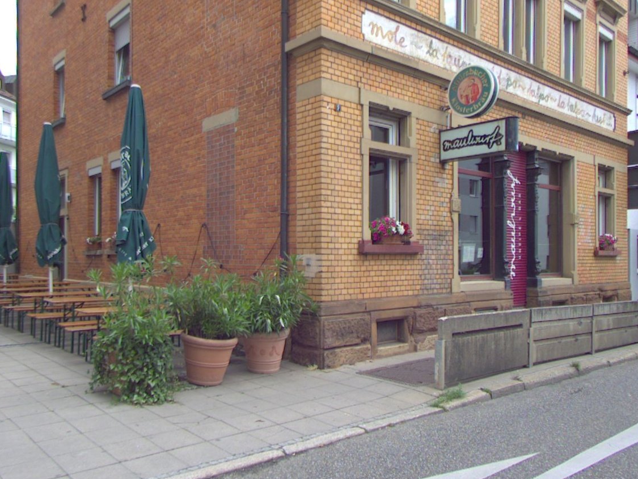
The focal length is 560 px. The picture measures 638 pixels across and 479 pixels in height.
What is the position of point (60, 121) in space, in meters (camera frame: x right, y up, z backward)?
(-7.27, 3.20, -15.35)

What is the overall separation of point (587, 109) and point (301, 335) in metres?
9.66

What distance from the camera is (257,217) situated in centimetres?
877

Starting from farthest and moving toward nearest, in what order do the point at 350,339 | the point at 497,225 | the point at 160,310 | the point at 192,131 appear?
the point at 497,225
the point at 192,131
the point at 350,339
the point at 160,310

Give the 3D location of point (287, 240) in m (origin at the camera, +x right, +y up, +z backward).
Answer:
(-0.46, -0.02, -8.13)

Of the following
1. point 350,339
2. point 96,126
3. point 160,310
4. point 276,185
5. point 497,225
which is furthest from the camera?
point 96,126

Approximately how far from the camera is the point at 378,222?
8522 mm

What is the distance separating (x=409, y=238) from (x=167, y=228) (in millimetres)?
4778

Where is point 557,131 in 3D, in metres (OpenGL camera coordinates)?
(5.06, 2.21, -12.60)

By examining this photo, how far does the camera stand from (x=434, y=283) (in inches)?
372

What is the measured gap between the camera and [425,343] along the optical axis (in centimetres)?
907

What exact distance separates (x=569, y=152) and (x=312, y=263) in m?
7.95

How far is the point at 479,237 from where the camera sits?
11063mm

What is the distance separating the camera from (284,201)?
26.6 ft

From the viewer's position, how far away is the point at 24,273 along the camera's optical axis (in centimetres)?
1602

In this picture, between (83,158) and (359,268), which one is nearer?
(359,268)

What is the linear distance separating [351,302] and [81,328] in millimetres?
3725

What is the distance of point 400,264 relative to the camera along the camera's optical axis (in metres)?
8.83

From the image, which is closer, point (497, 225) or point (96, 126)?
point (497, 225)

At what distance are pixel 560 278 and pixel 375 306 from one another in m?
6.09

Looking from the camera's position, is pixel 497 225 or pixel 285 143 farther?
pixel 497 225

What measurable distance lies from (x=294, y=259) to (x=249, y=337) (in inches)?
47.0

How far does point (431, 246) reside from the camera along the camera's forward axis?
9400 mm
